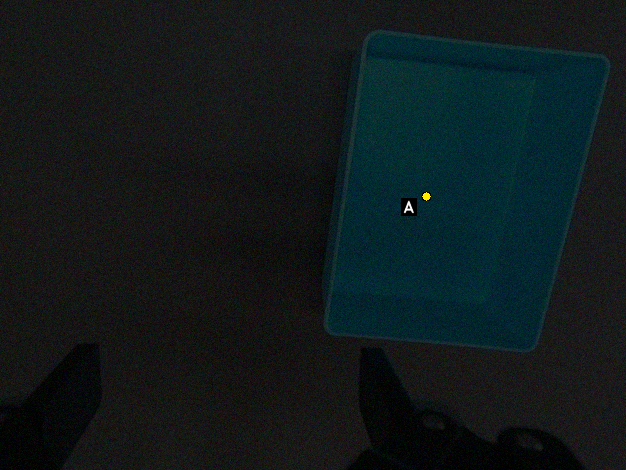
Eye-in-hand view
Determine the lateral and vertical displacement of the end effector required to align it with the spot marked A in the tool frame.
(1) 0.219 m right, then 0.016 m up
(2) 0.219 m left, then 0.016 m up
(1) 0.219 m right, then 0.016 m up
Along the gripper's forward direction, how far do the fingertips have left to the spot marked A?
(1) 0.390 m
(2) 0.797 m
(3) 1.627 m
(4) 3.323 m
(1) 0.390 m
